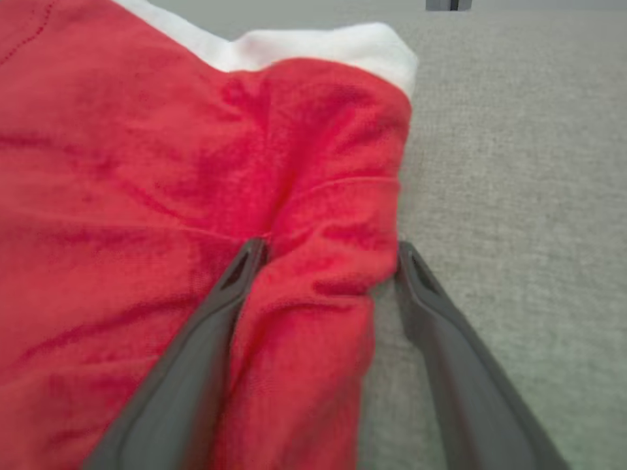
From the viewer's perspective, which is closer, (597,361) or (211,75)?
(597,361)

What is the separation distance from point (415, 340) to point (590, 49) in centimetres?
18.8

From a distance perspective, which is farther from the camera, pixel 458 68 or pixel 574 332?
pixel 458 68

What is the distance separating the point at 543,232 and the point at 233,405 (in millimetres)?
100

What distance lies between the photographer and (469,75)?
6.02 inches

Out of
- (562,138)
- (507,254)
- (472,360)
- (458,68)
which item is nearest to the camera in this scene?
(472,360)

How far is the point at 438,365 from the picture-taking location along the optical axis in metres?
0.07

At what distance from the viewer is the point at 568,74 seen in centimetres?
14.2

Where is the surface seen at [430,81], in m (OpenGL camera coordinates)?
(0.058, 0.076, -0.155)

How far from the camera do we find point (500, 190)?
0.350 ft

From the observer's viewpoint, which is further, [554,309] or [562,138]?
[562,138]

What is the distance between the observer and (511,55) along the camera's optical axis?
15.9 centimetres

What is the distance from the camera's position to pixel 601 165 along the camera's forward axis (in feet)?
0.35

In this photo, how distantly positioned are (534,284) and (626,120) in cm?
9.2

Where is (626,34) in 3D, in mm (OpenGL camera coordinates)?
(175, 112, -160)

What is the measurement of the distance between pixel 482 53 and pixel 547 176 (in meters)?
0.10

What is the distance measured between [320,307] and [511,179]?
84mm

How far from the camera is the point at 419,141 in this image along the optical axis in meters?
0.13

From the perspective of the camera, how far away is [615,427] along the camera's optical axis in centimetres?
6.6

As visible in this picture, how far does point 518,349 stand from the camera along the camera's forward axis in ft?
0.26

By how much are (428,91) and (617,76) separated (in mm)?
88

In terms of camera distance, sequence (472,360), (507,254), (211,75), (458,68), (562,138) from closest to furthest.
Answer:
(472,360) < (507,254) < (562,138) < (211,75) < (458,68)

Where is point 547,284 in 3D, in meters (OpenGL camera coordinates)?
(0.066, -0.014, -0.086)
